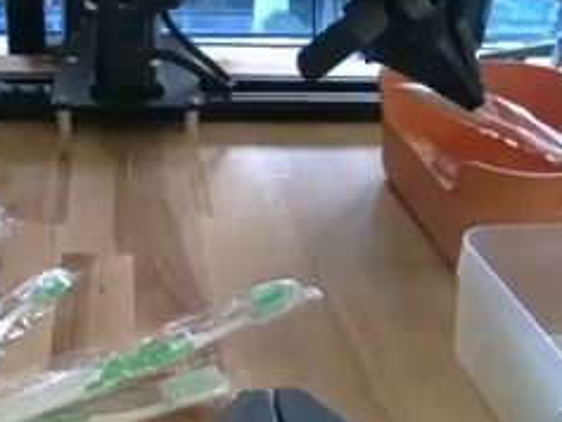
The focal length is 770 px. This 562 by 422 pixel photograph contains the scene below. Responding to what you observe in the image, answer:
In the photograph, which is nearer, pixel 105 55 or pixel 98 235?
pixel 98 235

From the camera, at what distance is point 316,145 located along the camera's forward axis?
645 mm

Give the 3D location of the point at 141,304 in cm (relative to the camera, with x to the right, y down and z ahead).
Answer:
(-7.8, 5.2, 42.0)

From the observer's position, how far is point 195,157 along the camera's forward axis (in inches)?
23.67

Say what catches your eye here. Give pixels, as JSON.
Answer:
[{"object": "orange bin", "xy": [527, 157]}]

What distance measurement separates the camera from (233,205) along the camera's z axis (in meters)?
0.54

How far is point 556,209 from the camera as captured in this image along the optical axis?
1.436 feet

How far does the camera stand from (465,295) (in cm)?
38.2

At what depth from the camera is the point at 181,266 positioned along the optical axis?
460 mm

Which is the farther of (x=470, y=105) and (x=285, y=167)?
(x=285, y=167)

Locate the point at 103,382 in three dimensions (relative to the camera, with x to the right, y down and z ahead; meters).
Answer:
(-0.080, 0.077, 0.334)

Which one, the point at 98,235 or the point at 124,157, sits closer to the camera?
the point at 98,235

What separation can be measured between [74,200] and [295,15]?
3156mm

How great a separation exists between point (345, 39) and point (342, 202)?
0.453ft

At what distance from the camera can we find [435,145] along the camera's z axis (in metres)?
0.61

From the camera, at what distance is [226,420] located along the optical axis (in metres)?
0.09

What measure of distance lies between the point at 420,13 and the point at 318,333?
0.686ft

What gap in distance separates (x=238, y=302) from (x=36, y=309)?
0.11 metres
